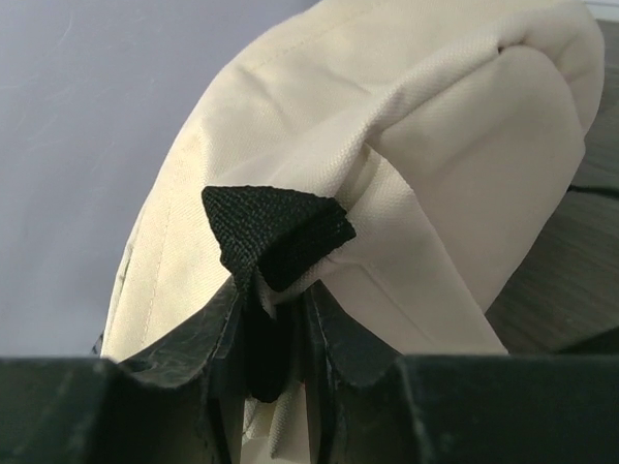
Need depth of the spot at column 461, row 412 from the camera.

Somewhere near 0.034 m.

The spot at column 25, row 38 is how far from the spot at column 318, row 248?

0.620 m or so.

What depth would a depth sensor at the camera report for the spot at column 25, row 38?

That's 0.552 m.

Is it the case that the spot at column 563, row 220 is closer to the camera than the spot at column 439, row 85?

Nope.

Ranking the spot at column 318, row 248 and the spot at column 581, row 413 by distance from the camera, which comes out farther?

Looks like the spot at column 318, row 248.

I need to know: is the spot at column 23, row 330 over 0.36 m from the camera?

Yep.

